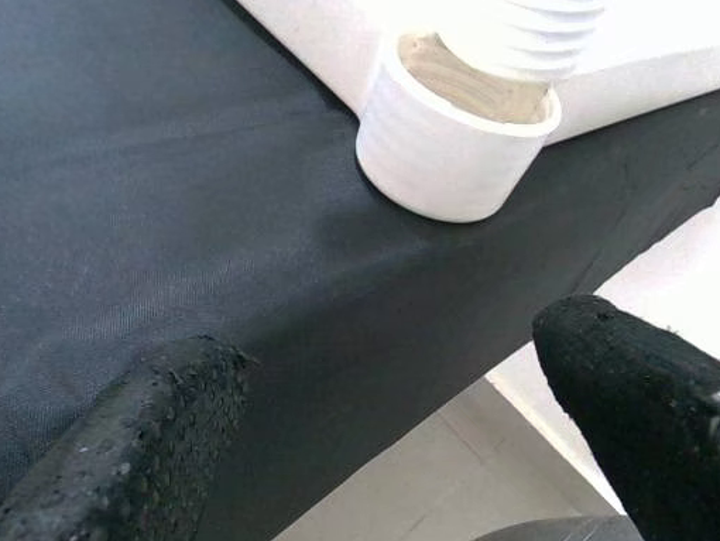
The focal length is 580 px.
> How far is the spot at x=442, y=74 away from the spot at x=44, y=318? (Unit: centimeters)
12.1 cm
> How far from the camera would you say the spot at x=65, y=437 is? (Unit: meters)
0.067 m
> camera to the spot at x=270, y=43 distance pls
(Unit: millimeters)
220 mm
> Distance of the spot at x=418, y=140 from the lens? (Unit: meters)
0.158 m
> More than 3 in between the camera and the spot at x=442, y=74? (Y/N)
Y
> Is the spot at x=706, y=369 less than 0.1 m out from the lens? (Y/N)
Y
